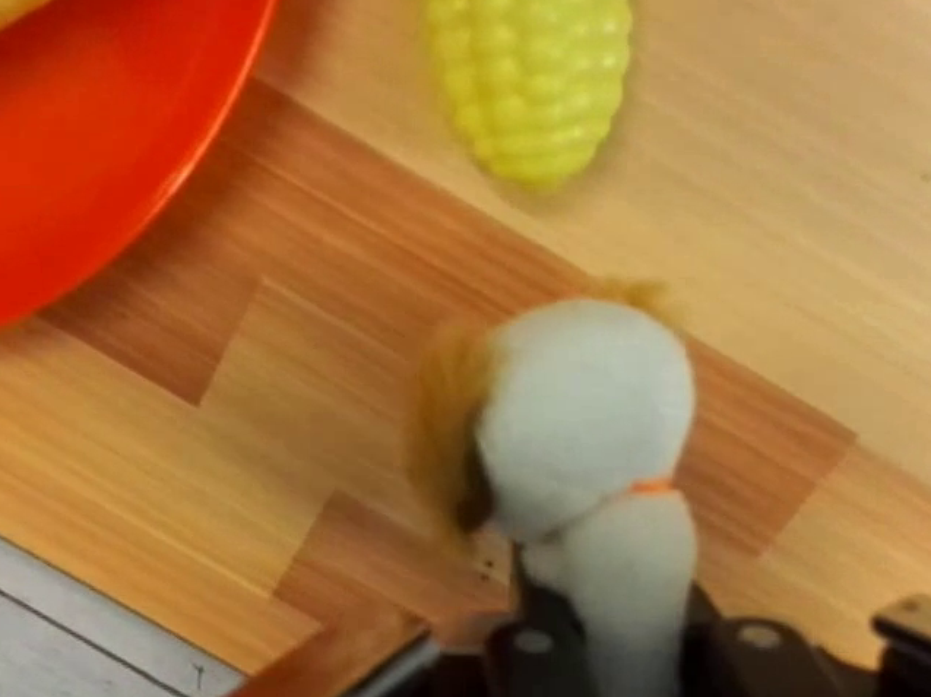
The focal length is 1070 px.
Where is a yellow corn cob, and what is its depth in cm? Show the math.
Location: (523, 8)
Opposite edges: (439, 70), (626, 70)
Span in pixels = 626 - 439 = 187 px
True span: about 2.9 cm
Distance from the camera = focal length * true span / span in pixels = 1070 * 2.9 / 187 = 16.6 cm
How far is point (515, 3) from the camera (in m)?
0.161
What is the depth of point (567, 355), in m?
0.141
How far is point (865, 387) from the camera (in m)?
0.187
